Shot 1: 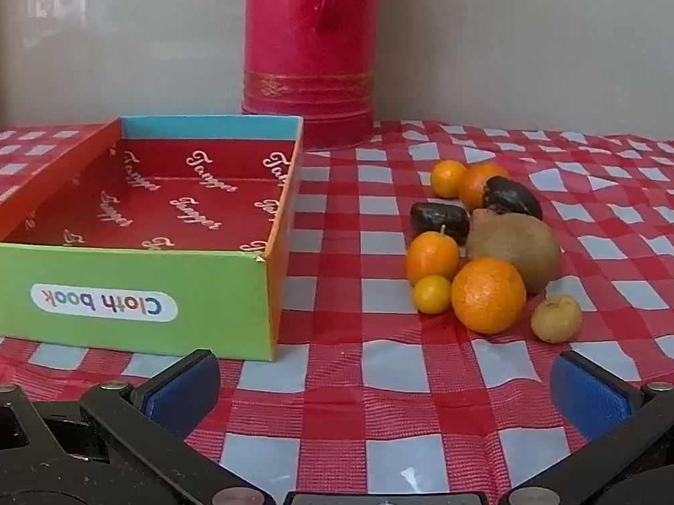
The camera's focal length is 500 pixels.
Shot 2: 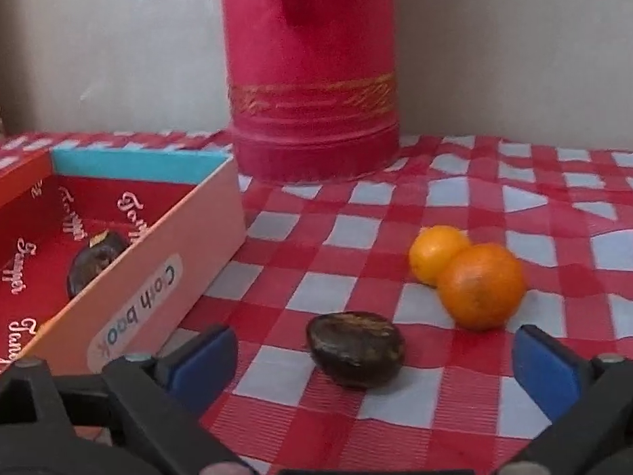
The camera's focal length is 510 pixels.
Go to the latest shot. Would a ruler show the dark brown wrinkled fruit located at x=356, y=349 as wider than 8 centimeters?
no
